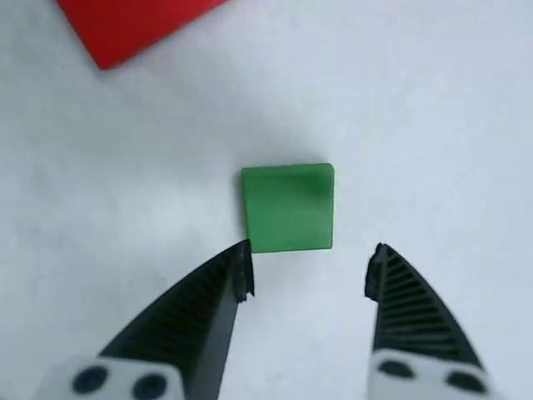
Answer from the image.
Q1. Estimate the true distance between the green square at x=286, y=208 and the red triangle at x=133, y=24. Tell me briefly.
A1. Roughly 8.3 cm in a straight line.

Q2. Measure the width of the green square at x=286, y=208 from the image. Tell me briefly.
A2. The green square at x=286, y=208: about 3.6 cm.

